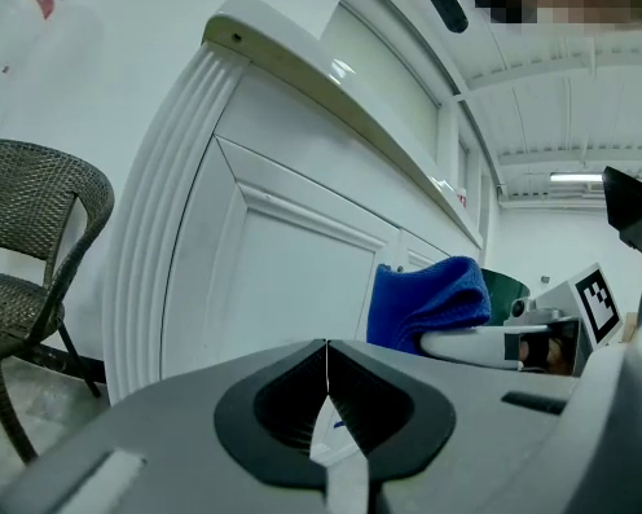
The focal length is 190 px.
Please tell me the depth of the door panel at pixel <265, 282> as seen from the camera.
193 millimetres
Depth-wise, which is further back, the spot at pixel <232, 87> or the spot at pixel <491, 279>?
the spot at pixel <491, 279>
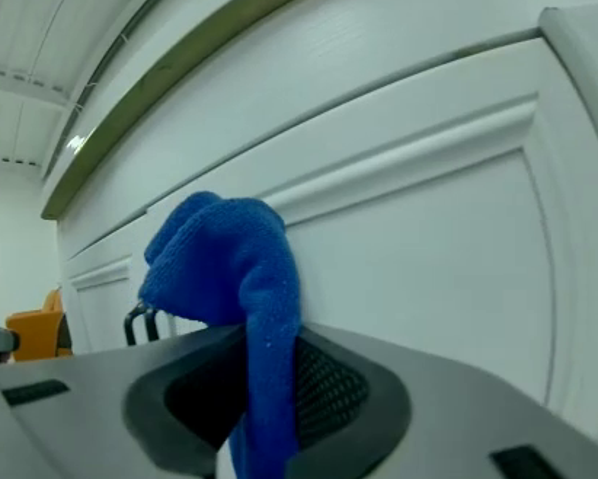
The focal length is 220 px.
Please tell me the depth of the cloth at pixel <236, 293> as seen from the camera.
98 millimetres
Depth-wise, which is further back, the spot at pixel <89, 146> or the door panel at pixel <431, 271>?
the spot at pixel <89, 146>
